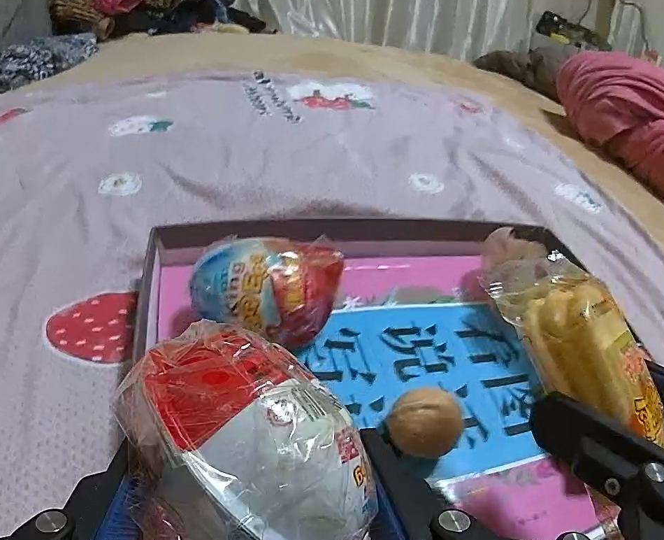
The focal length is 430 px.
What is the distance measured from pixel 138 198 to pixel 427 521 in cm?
31.0

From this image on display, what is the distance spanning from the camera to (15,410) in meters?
0.160

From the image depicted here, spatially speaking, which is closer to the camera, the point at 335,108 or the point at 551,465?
the point at 551,465

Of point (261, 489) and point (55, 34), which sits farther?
point (55, 34)

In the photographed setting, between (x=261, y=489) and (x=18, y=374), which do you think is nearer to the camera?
(x=261, y=489)

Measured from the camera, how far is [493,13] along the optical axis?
2.425 meters

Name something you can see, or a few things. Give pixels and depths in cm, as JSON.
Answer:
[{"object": "red-and-white wrapped egg", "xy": [251, 462], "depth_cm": 7.4}, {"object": "box", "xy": [152, 251], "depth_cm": 23.7}]

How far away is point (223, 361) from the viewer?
0.089 meters

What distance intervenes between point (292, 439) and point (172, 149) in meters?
0.372

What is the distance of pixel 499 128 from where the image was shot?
63.8 cm

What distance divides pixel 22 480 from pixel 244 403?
141 millimetres

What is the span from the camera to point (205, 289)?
204 millimetres

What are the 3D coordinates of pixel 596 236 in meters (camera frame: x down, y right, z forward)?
(-0.045, 0.287, 0.402)

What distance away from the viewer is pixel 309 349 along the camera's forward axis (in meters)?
0.230

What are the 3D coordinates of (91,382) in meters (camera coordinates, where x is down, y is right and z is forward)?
(0.055, -0.119, 0.186)

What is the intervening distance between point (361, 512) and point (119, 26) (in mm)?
1659

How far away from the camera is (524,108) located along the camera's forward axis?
3.064 feet

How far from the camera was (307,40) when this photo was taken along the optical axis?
1.243 metres
